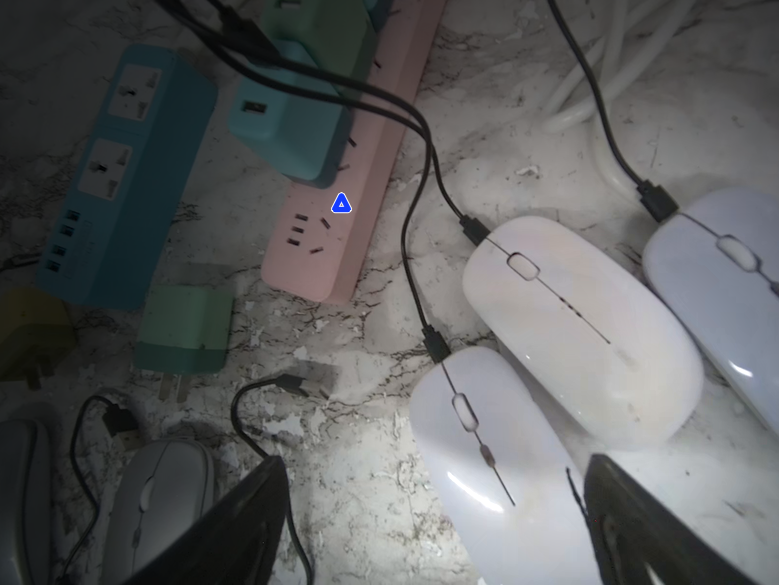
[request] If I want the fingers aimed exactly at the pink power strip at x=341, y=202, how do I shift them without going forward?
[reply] left 4.5 centimeters, then up 5.1 centimeters
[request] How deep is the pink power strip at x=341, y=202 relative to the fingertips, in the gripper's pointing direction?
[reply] 10.3 centimeters
